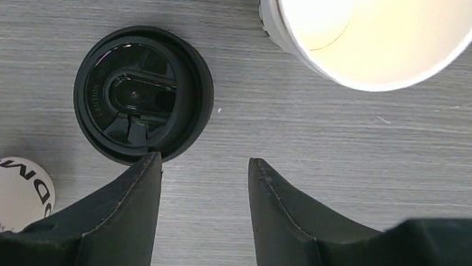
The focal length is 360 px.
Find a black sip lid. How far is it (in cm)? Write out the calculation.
Pixel: (142, 91)
Edges: (75, 100), (212, 87)
Apparent span = √((212 − 75)² + (100 − 87)²) = 138 px
True span ≈ 9.0 cm
Depth = focal length × true span ÷ apparent span = 360 × 9.0 ÷ 138 = 23.5 cm
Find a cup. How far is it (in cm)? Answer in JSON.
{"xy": [5, 193], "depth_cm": 21.5}
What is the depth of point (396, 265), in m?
0.039
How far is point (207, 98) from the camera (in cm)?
24.1
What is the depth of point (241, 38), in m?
0.264
